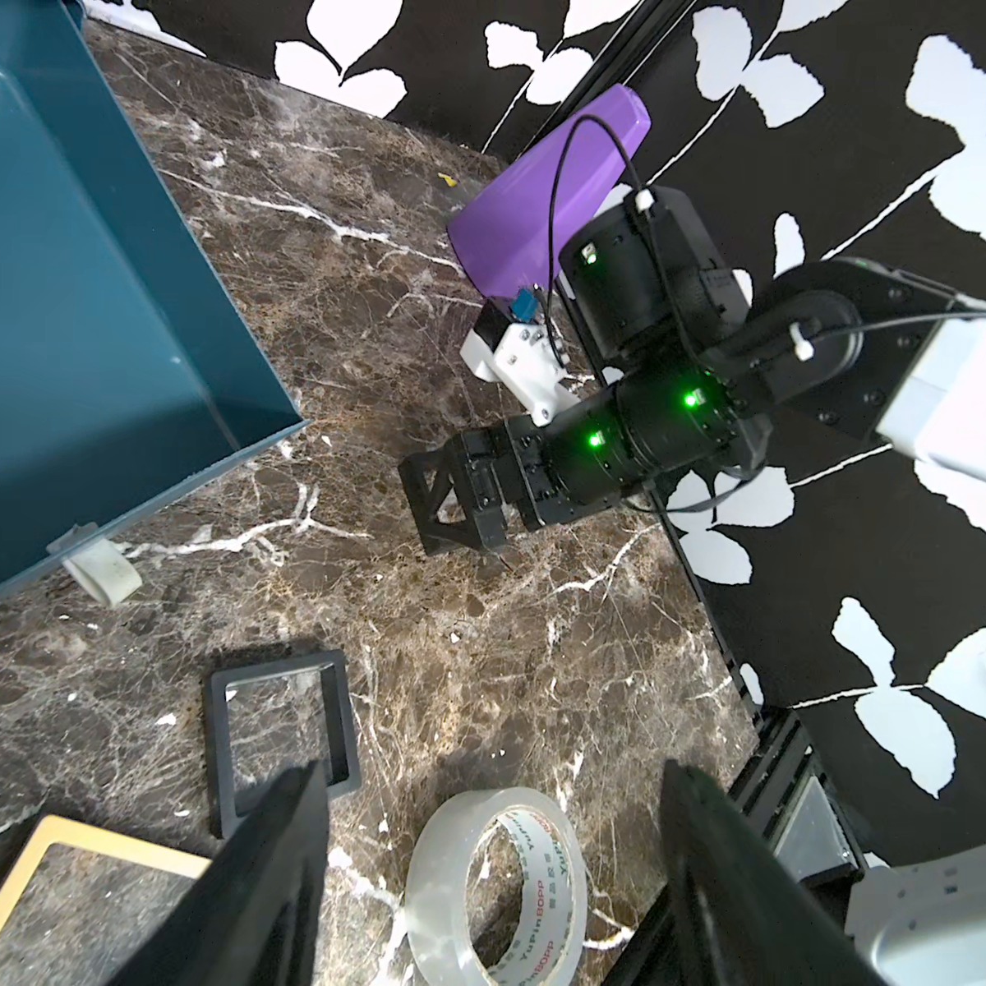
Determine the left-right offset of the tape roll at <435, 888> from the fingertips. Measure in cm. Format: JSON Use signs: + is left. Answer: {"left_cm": 3.7}
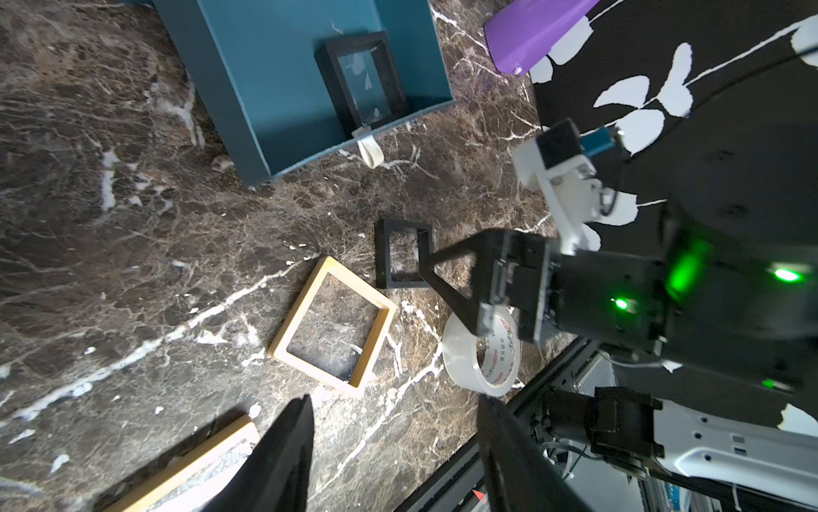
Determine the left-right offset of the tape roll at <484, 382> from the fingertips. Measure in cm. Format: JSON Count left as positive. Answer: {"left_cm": -9.3}
